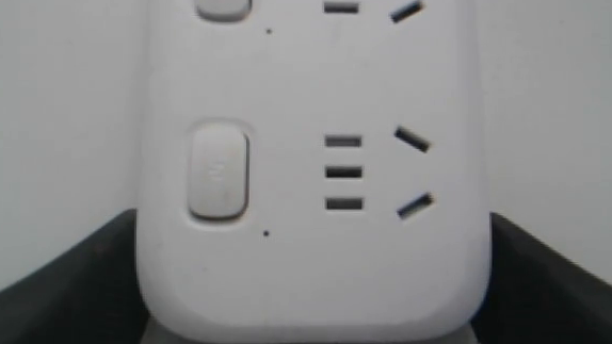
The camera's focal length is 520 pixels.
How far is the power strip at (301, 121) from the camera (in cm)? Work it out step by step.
True size ~ 6.4 cm
Edges: (145, 121), (481, 121)
Apparent size = 481 - 145 = 336 px
Depth = focal length * true size / apparent size = 520 * 6.4 / 336 = 9.9 cm
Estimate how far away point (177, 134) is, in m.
0.096
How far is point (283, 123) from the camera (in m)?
0.097
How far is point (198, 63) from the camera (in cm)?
9.9
